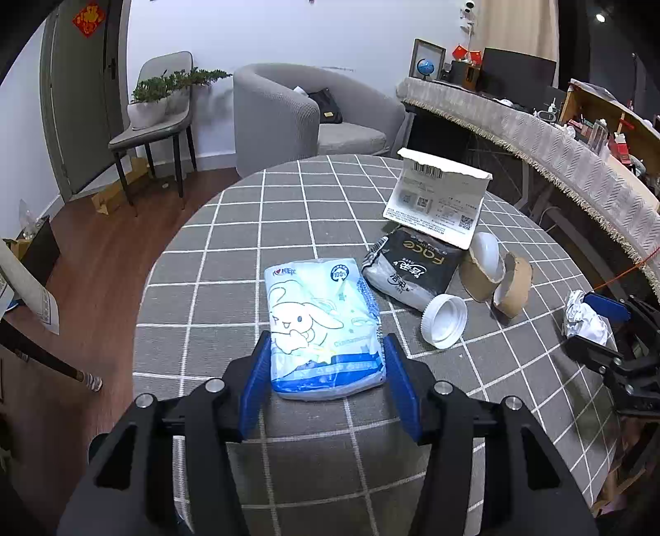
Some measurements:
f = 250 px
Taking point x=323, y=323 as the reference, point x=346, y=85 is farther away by 95.3cm.
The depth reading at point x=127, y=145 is 76.9cm.
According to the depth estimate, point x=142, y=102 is 71.8cm from the camera.
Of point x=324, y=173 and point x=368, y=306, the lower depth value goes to point x=368, y=306.
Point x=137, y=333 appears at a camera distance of 11.8cm.
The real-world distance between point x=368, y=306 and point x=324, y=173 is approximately 20.1cm.
